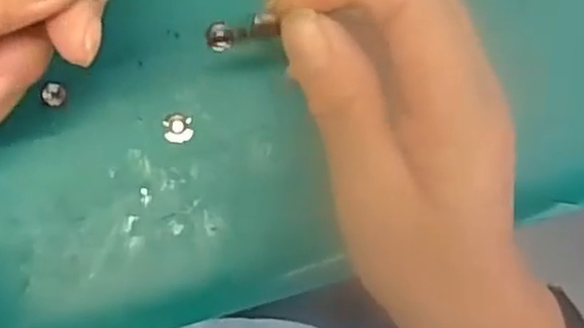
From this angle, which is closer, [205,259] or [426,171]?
[426,171]

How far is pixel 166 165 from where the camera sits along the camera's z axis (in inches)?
10.75

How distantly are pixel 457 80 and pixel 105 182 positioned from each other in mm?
136

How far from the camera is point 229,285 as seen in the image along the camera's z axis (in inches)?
11.02

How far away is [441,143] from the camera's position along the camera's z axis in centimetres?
20.1

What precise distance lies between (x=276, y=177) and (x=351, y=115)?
7.3cm

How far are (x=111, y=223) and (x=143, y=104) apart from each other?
0.146ft

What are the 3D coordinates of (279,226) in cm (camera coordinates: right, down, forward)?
(-0.4, 2.3, 27.8)

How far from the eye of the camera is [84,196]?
0.27 m

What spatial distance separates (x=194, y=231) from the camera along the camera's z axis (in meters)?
0.27

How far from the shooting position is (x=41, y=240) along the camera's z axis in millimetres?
266

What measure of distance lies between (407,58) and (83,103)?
129 millimetres

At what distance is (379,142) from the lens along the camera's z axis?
20.8 cm

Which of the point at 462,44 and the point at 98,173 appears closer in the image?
the point at 462,44

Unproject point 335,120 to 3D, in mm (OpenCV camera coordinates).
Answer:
(12, -12, 212)

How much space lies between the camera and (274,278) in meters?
0.28

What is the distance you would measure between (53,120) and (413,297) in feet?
0.47

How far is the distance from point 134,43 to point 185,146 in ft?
0.14

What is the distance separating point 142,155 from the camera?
10.75 inches

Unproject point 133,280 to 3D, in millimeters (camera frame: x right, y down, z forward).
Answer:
(-57, 42, 272)

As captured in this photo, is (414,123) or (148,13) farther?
(148,13)
